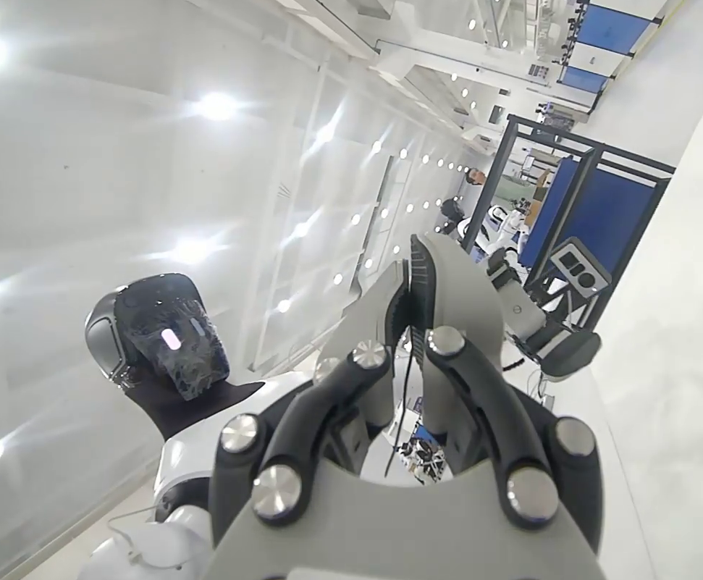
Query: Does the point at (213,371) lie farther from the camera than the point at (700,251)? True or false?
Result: True
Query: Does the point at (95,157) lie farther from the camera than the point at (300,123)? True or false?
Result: False
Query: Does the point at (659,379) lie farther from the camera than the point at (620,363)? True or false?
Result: False
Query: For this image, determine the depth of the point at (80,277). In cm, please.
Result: The depth is 346.3 cm.
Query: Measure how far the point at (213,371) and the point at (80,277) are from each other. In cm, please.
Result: roughly 362.4 cm
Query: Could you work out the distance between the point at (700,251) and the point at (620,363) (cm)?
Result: roughly 23.6 cm
